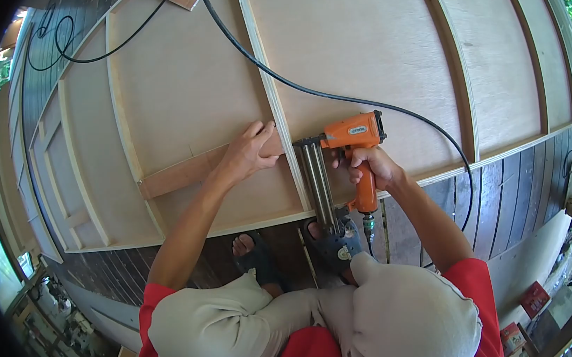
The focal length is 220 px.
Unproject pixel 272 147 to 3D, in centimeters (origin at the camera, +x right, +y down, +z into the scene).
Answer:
(-2.7, -6.2, 42.8)

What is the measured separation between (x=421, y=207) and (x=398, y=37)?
0.359 m

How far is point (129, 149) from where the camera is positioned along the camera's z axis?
0.485m

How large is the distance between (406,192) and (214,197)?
13.21 inches

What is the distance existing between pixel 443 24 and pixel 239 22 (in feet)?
1.544

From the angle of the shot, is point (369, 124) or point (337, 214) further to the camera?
point (337, 214)

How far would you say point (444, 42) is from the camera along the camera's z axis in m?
0.315

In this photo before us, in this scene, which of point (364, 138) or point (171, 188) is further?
point (171, 188)

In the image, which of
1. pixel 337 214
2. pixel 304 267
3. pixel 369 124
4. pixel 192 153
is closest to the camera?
pixel 369 124

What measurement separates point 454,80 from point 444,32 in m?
0.120

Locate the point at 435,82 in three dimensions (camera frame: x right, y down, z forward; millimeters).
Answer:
(327, -215, 357)

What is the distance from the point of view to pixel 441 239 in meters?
0.274

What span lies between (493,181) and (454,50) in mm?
385

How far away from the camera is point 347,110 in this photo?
418 mm

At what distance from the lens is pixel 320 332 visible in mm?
243

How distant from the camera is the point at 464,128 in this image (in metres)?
0.370

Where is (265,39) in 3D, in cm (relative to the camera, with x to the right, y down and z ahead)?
(-4.8, -29.3, 38.6)

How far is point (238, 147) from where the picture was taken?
1.234 ft

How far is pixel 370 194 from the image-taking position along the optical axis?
1.308ft

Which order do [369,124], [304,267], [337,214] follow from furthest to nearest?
1. [304,267]
2. [337,214]
3. [369,124]

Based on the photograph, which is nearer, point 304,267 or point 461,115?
point 461,115

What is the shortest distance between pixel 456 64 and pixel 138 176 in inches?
34.09

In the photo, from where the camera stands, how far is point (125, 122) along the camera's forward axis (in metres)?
0.473
